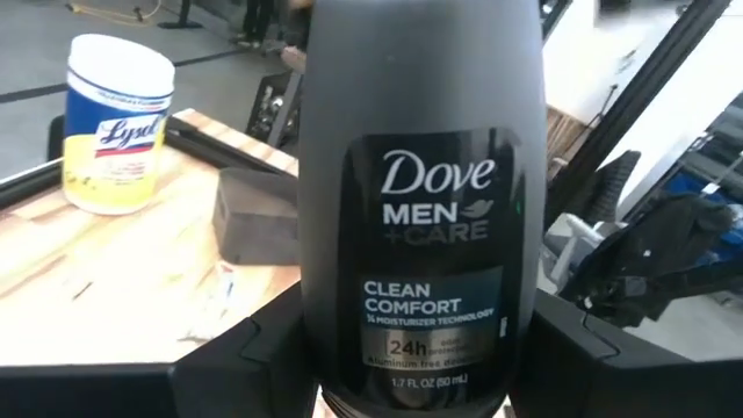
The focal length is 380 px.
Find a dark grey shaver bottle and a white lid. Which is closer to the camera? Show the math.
Dark grey shaver bottle: at (424, 121), depth ≈ 5.5 cm
White lid: at (112, 62), depth ≈ 43.5 cm
Depths: 5.5 < 43.5
Closer to the camera: dark grey shaver bottle
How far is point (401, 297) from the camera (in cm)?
6.2
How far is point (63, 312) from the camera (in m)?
0.387
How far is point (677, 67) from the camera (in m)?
0.552
